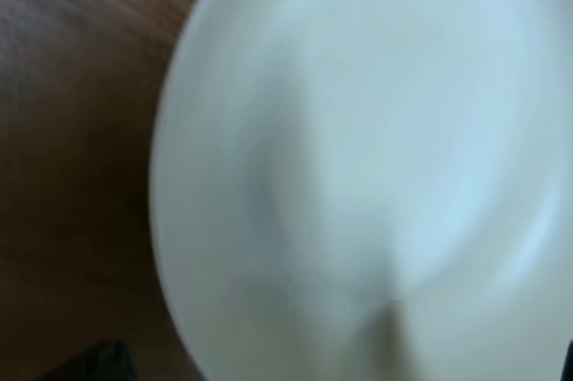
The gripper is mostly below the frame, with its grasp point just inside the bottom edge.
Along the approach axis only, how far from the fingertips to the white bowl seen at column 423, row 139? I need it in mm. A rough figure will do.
127

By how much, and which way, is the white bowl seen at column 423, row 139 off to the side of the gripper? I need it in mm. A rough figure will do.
right by 29

